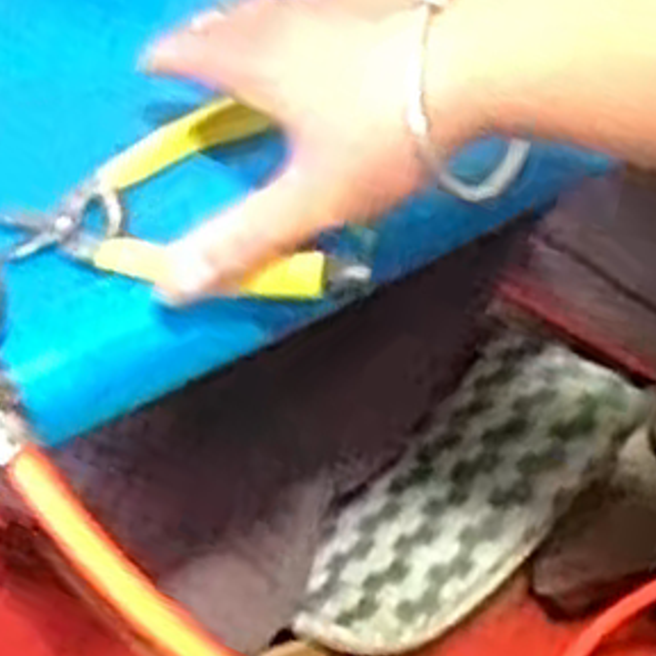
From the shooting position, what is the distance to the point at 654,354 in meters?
1.223

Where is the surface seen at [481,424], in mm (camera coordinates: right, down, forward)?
(93, 59, 978)

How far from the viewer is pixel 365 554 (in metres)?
0.924

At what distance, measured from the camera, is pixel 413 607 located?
89.8cm

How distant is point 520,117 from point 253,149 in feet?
0.505

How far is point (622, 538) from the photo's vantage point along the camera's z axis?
1.079 m

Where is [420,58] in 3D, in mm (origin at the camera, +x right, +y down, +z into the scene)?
(27, -78, 466)

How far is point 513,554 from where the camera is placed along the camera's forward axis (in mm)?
917

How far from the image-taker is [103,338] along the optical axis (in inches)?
21.09

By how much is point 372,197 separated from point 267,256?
0.126 ft

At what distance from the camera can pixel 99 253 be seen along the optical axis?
54.6 centimetres

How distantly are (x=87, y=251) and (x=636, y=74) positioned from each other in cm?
20.5

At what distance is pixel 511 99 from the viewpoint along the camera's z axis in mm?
449

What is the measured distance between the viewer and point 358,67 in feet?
1.586

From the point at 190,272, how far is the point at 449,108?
0.101 metres

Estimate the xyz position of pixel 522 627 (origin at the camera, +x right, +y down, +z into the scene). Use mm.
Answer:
(127, 194, 1051)
